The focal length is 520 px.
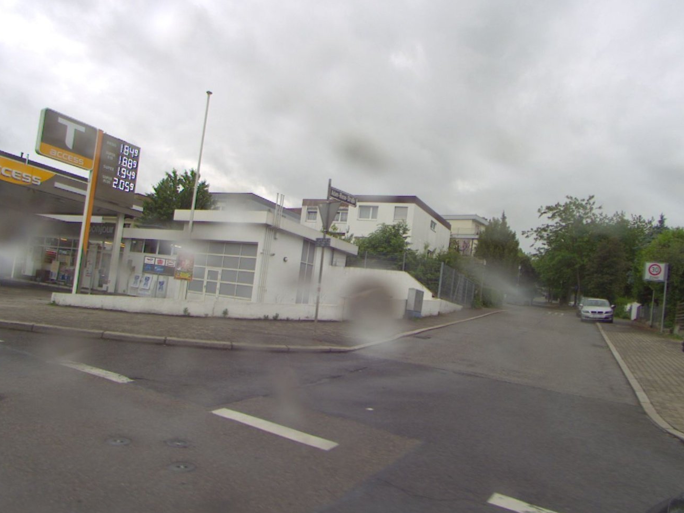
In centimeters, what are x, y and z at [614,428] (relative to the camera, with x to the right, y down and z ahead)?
(369, 223, 704)

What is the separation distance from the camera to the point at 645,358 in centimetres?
1539

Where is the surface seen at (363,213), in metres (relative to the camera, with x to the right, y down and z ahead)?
(1.86, -3.68, 46.78)

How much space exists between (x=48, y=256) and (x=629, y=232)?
5423cm

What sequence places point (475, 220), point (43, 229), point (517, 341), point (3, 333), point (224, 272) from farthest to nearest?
point (475, 220)
point (43, 229)
point (224, 272)
point (517, 341)
point (3, 333)

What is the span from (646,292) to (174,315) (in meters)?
28.3

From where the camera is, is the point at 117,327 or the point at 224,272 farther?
the point at 224,272

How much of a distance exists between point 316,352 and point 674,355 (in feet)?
41.7

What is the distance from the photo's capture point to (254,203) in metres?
53.9

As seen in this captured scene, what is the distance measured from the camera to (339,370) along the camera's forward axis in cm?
884

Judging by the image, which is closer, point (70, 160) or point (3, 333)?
point (3, 333)

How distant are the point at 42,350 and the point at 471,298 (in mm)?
27513

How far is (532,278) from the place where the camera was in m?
72.5

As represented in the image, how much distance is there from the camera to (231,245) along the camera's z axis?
948 inches

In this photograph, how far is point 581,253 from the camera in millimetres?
63192

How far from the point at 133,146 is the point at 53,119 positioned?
8.40 feet

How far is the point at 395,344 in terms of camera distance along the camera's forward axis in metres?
13.1

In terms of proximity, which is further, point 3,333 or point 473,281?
point 473,281

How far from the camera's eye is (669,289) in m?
26.6

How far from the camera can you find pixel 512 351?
13.8 m

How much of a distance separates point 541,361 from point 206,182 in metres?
34.0

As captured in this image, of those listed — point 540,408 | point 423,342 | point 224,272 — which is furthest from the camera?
point 224,272

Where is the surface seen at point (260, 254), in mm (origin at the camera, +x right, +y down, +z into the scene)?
(-3621, -76, 22780)
